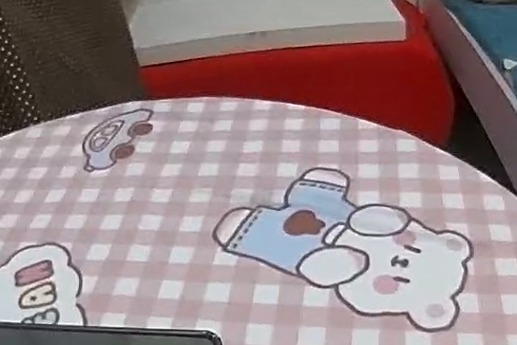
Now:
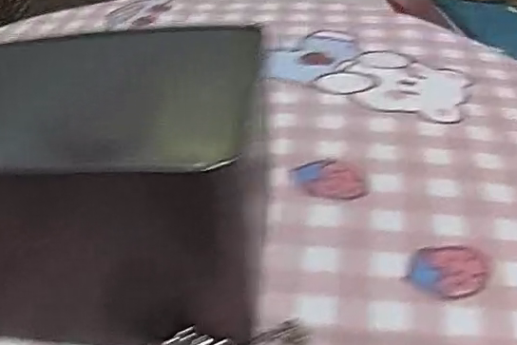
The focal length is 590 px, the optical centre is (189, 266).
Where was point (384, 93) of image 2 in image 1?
[375, 280]
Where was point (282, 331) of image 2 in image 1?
out of view
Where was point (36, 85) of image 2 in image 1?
out of view
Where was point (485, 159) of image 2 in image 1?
out of view
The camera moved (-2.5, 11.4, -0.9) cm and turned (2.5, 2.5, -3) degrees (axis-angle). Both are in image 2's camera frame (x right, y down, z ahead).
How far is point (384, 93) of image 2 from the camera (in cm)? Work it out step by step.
In image 1: (375, 280)
Lens distortion: too large to triangulate
Estimated depth ≈ 28.9 cm
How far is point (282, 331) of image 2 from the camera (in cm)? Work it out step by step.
In image 1: out of view, so can't triangulate
Estimated depth ≈ 18.3 cm
